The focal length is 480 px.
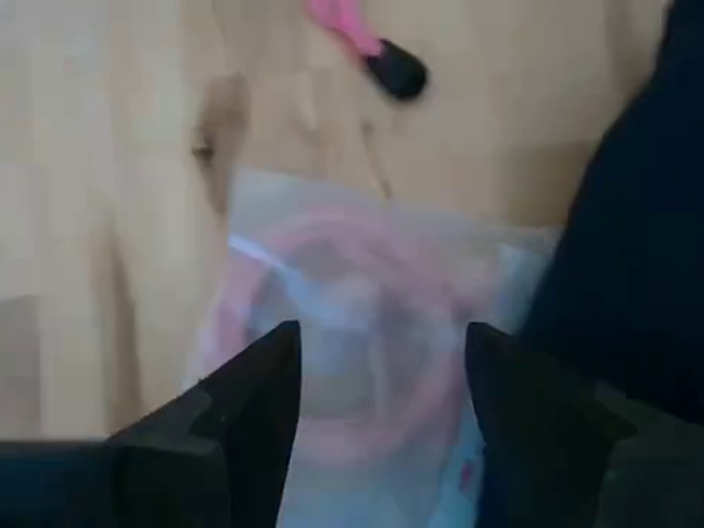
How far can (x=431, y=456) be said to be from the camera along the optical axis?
0.123 meters

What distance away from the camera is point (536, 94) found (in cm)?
14.1

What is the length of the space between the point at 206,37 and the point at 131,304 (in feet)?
0.255

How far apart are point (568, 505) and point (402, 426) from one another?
5.5cm

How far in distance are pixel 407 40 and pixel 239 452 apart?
0.123 metres

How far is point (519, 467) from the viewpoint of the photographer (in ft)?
0.271

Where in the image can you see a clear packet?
[360, 330]

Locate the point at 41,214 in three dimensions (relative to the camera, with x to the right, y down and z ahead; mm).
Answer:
(-83, -13, 124)

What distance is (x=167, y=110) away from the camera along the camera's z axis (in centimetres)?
13.1

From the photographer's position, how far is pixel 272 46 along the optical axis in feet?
0.445

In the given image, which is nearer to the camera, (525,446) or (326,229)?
(525,446)

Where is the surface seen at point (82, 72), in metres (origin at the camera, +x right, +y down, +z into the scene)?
(-0.075, -0.053, 0.130)

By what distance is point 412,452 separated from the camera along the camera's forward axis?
123 millimetres

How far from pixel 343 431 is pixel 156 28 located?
122 millimetres

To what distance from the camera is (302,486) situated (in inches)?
4.71

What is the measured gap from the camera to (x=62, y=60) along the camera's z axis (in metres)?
0.130

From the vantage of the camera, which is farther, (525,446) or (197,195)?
(197,195)
